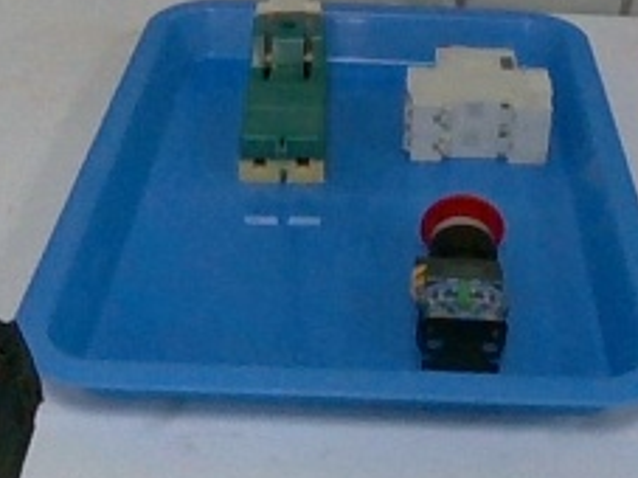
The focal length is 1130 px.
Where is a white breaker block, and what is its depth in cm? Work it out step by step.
Pixel: (479, 105)
Edges: (406, 103), (552, 107)
Apparent span = √((552 − 406)² + (107 − 103)²) = 146 px
Real span ≈ 7.7 cm
Distance = focal length × real span ÷ apparent span = 1130 × 7.7 ÷ 146 = 59.6 cm
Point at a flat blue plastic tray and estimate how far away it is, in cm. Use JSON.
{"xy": [175, 260], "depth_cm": 53.0}
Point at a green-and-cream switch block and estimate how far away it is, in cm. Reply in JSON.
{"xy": [285, 99], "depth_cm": 59.9}
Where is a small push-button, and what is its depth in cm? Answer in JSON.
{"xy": [459, 282], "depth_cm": 46.1}
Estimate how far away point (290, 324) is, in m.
0.494
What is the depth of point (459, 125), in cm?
59.4
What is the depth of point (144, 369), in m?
0.426
